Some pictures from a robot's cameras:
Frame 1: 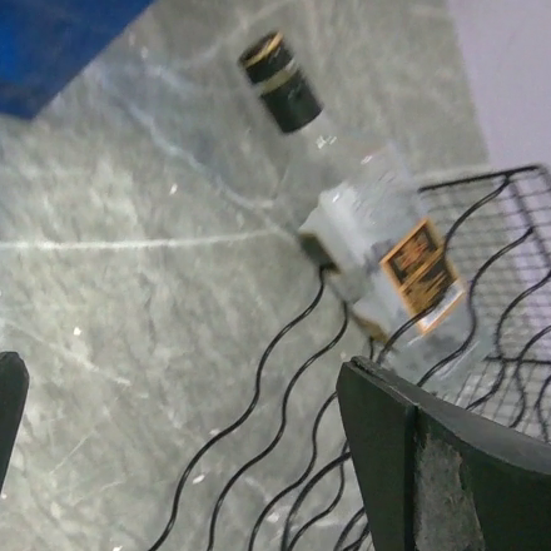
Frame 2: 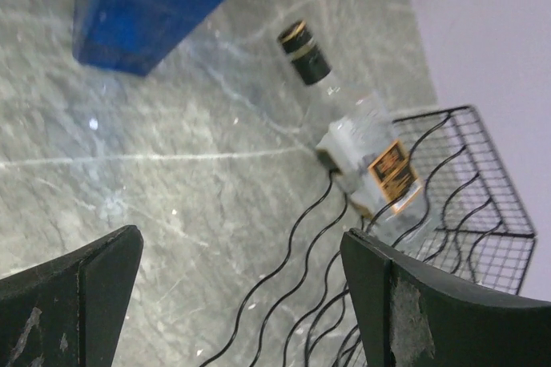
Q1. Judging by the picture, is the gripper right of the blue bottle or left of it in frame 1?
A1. Right.

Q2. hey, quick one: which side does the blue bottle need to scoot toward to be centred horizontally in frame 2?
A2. Right.

